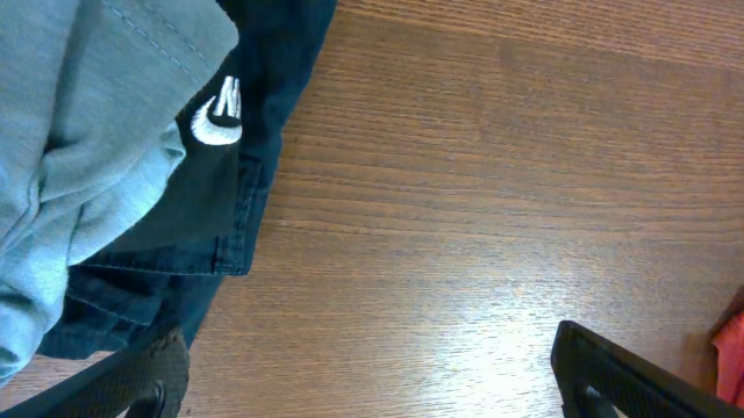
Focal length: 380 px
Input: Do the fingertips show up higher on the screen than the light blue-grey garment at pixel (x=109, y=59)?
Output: No.
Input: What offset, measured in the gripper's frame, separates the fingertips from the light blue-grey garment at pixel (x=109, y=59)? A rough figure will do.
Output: From the current fingertip position, the light blue-grey garment is reached by moving 0.06 metres to the left, 0.07 metres up and 0.02 metres forward.
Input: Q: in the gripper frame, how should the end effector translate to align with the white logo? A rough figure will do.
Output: In the wrist camera view, aligning the jaws with the white logo takes a move of 0.05 metres to the left and 0.04 metres up.
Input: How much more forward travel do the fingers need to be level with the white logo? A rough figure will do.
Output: The forward distance from the fingertips along the gripper's pointing direction to the white logo is 0.06 metres.
